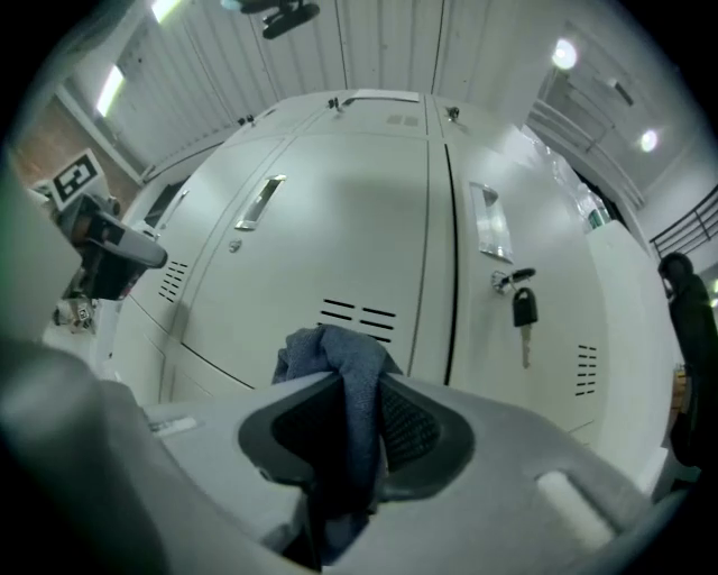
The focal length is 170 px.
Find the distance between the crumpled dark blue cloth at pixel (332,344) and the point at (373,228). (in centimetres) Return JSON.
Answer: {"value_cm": 12.5}
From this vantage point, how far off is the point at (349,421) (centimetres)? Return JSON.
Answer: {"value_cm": 9.3}
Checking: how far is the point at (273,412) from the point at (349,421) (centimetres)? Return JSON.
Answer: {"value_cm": 6.1}
